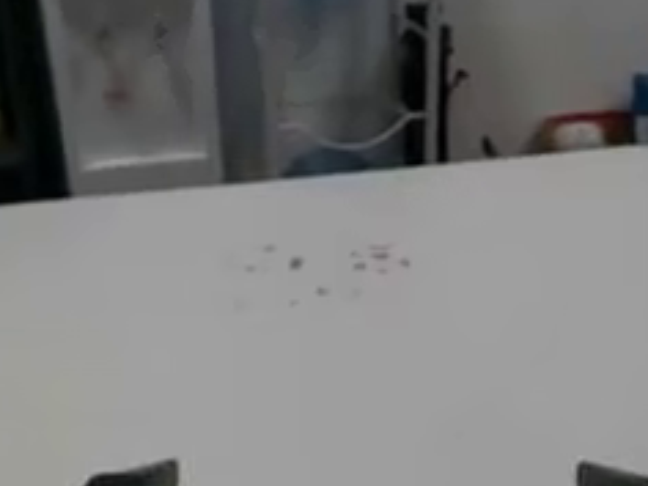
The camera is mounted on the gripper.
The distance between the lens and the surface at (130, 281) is 0.6 m.
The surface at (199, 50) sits 1.7 m from the camera.
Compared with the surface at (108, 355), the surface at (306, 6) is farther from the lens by 1.6 m.
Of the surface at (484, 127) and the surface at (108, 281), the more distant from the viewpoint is the surface at (484, 127).
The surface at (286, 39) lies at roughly 2.1 m from the camera.
